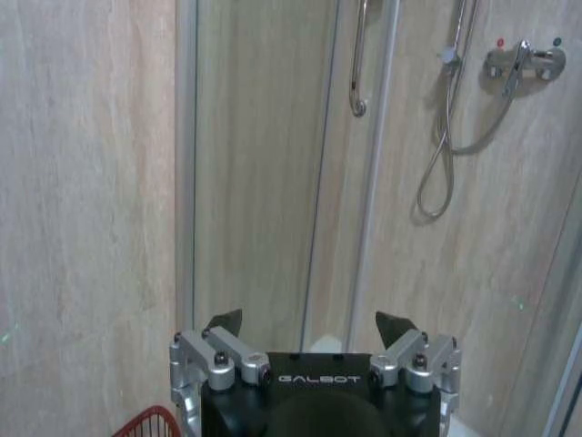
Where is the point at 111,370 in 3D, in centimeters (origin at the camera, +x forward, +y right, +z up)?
(70.0, -44.0, -26.2)

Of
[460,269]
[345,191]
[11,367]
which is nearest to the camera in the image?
[11,367]

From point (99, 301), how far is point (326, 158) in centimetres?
79.6

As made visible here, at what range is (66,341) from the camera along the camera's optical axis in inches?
24.40

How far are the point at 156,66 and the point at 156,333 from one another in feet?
1.59

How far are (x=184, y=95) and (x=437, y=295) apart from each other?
104.7 cm

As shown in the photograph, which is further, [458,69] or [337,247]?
[337,247]

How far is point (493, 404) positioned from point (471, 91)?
2.789 feet

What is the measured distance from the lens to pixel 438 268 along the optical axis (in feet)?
3.80

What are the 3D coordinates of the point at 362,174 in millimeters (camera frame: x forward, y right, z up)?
(1335, 292, 164)

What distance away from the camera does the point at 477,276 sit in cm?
107.7

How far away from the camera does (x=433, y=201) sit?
1142 millimetres

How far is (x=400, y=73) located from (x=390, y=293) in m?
0.68

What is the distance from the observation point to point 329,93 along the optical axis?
106.0cm

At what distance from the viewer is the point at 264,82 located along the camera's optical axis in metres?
0.78

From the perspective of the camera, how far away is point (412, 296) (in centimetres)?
124.0

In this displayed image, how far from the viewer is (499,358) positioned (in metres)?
1.06

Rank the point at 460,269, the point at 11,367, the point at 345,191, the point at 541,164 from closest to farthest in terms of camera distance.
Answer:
the point at 11,367 → the point at 541,164 → the point at 460,269 → the point at 345,191

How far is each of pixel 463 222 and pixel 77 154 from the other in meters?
1.15

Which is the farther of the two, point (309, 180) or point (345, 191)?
point (345, 191)

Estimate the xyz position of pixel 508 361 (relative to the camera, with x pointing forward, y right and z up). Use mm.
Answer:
(1047, 743, -365)

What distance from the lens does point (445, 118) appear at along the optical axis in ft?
3.55

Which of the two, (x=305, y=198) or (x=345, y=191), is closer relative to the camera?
(x=305, y=198)
